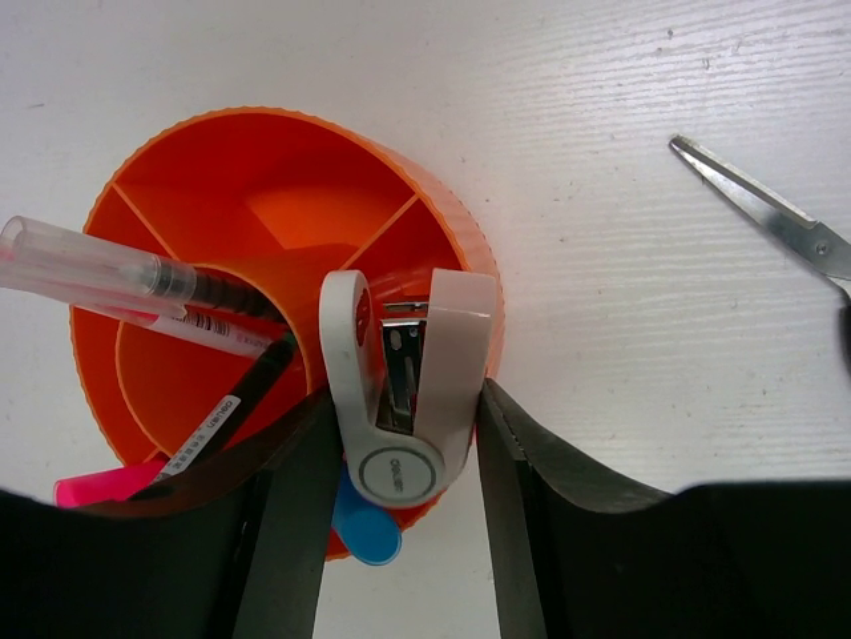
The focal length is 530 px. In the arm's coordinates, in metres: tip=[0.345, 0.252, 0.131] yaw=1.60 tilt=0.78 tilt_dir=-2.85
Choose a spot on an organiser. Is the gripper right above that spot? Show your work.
Organiser: at (273, 199)
Where the gripper would land: (409, 391)
Offset right in the image ≈ -0.078 m
Offset up in the image ≈ 0.062 m
Image right, in the arm's axes = (cos(yaw), sin(yaw)) = (cos(1.60), sin(1.60)) = (-0.029, 1.000)
Image up, in the arm's axes = (-sin(yaw), cos(yaw)) = (-1.000, -0.029)
Move = offset right × image right + offset up × image up = -0.078 × (-0.029, 1.000) + 0.062 × (-1.000, -0.029) = (-0.060, -0.080) m
Goal = tip + move = (0.345, 0.252) + (-0.060, -0.080) = (0.285, 0.172) m
Length of the move = √((-0.060)² + (-0.080)²) = 0.100 m
Lined up (within 0.02 m)? 0.100 ≥ 0.02, so no
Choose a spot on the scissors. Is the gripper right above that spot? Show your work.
Scissors: at (799, 232)
Where the gripper would land: (409, 391)
Offset right in the image ≈ 0.133 m
Offset up in the image ≈ 0.045 m
Image right, in the arm's axes = (cos(yaw), sin(yaw)) = (cos(1.60), sin(1.60)) = (-0.029, 1.000)
Image up, in the arm's axes = (-sin(yaw), cos(yaw)) = (-1.000, -0.029)
Move = offset right × image right + offset up × image up = 0.133 × (-0.029, 1.000) + 0.045 × (-1.000, -0.029) = (-0.049, 0.132) m
Goal = tip + move = (0.345, 0.252) + (-0.049, 0.132) = (0.296, 0.384) m
Length of the move = √((-0.049)² + 0.132²) = 0.141 m
Lined up (within 0.02 m)? 0.141 ≥ 0.02, so no
